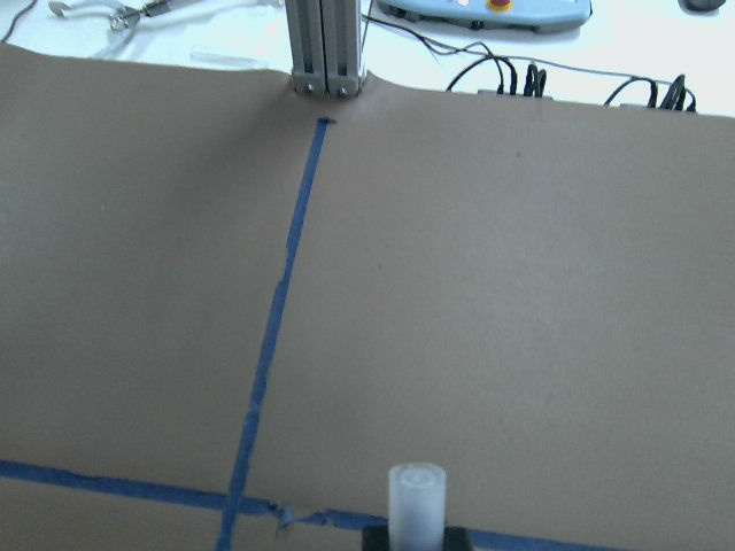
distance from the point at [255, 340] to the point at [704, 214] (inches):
15.3
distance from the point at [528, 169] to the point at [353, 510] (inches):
12.7
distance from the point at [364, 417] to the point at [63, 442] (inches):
7.9
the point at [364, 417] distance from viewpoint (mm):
363
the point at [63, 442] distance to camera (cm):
35.3
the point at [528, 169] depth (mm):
479
